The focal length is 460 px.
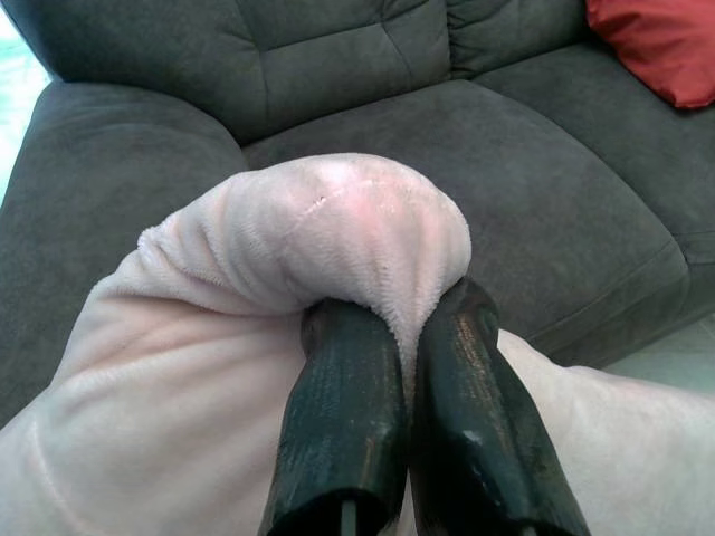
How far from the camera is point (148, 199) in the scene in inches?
17.16

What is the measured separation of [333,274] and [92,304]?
87mm

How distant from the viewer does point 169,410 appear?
10.9 cm

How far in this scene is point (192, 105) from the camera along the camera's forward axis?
0.677 metres

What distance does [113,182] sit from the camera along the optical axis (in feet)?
1.474

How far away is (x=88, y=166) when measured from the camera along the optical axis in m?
0.472

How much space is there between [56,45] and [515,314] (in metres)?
0.688

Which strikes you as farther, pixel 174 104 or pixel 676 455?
pixel 174 104

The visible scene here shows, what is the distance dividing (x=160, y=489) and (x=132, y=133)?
1.750 feet

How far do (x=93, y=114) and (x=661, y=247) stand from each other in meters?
0.741

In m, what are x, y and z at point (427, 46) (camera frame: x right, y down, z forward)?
(0.119, -0.393, 0.810)

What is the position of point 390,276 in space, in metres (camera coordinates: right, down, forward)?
(0.005, 0.002, 0.071)

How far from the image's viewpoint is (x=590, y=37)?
2.893ft

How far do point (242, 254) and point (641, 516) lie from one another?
0.164 metres

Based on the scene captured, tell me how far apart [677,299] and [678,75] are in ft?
1.140

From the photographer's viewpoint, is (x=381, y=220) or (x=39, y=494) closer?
(x=381, y=220)

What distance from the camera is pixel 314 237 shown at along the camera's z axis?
2.95 inches

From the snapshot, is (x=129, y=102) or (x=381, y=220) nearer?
(x=381, y=220)

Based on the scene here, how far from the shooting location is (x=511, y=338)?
151 mm

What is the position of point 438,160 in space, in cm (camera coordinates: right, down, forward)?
(10.5, -14.3, 61.5)

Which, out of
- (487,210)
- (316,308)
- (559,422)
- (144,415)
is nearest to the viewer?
(316,308)

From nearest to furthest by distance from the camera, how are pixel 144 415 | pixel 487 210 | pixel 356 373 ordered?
pixel 356 373 < pixel 144 415 < pixel 487 210

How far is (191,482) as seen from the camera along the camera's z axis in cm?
10.8
